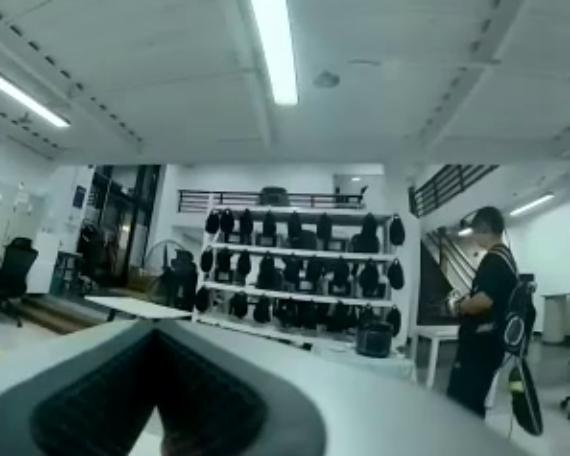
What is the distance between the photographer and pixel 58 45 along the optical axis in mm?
1653

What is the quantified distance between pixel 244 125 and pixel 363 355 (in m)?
2.665

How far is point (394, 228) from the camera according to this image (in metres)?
2.952

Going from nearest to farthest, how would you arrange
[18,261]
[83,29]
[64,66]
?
1. [83,29]
2. [64,66]
3. [18,261]

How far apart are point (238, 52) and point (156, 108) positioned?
1.537 m

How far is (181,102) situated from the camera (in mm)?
2844

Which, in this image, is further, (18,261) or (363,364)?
(18,261)

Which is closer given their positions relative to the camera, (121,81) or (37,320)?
(121,81)

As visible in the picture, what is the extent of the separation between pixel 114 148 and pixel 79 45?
6.974ft

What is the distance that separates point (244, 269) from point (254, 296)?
0.285m

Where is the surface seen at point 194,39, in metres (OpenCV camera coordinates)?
(-0.601, -1.486, 1.931)

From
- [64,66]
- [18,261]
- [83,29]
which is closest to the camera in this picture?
[83,29]

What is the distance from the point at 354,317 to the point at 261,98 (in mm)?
2295

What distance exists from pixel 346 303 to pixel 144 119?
3052mm

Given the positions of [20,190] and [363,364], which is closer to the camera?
[363,364]

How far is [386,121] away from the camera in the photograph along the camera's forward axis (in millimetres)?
3338

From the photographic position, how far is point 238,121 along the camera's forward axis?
3.325 m

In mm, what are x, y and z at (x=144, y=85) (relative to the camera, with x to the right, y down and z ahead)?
(-1319, -1450, 2459)

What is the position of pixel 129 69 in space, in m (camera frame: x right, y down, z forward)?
(-1.349, -1.492, 2.181)

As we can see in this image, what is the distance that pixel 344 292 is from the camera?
3031mm

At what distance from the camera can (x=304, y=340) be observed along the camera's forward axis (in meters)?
2.764

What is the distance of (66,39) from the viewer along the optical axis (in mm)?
1617

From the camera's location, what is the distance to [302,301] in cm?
299.9
